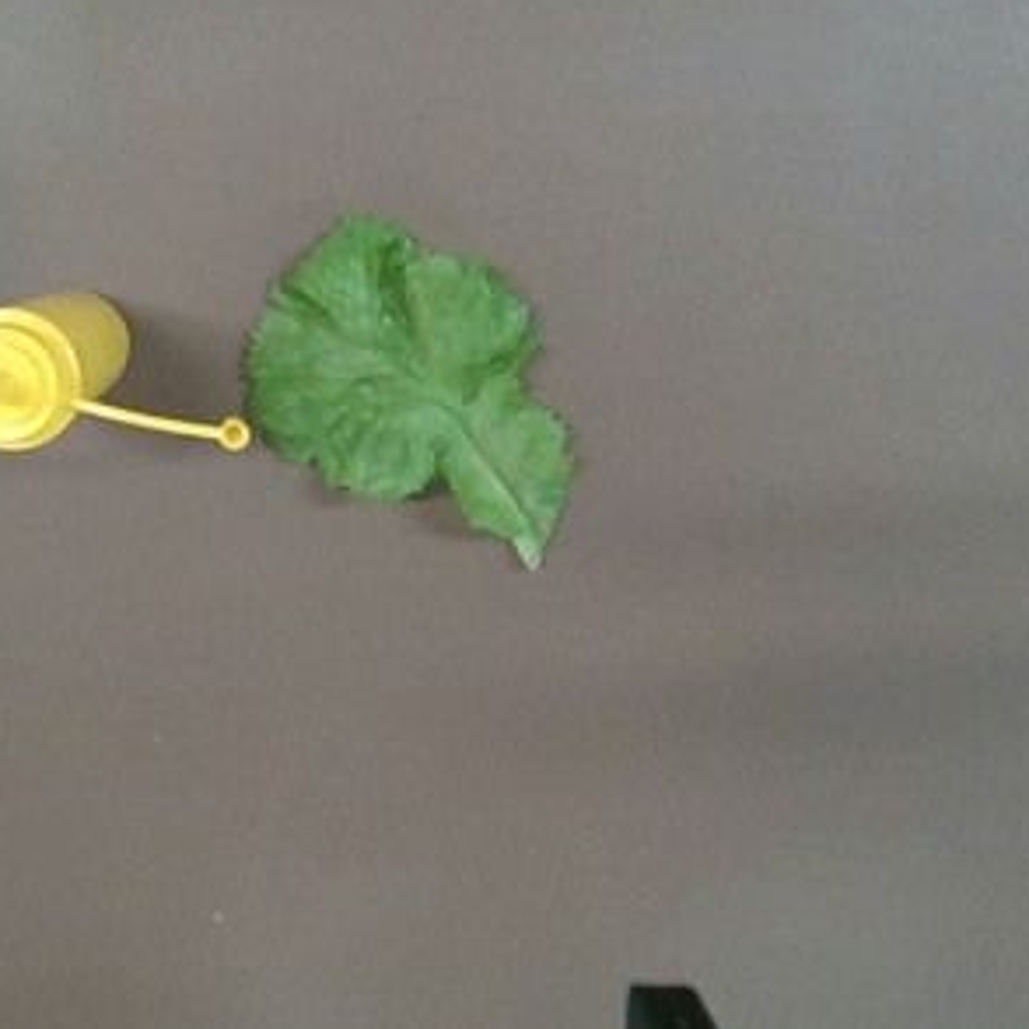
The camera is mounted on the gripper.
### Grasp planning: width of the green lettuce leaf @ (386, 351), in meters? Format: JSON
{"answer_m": 0.14}

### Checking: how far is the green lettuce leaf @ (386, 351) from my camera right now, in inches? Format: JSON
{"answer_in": 23}

